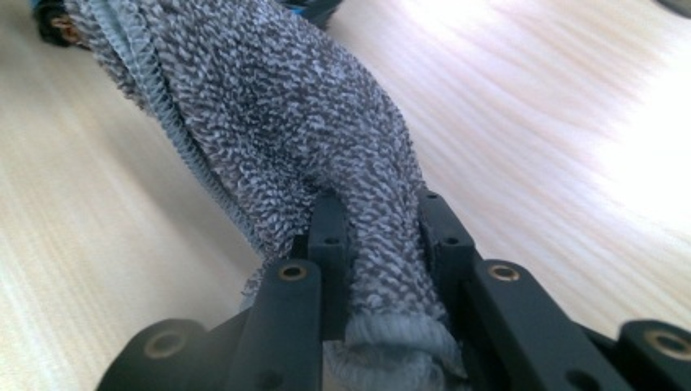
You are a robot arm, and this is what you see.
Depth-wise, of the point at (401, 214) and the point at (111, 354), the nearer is the point at (401, 214).
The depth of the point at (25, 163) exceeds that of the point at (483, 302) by 7.6 centimetres.
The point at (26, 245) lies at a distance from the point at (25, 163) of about 3.6 centimetres.
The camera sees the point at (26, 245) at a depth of 12.6 centimetres.
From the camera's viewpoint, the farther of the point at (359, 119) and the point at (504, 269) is the point at (359, 119).
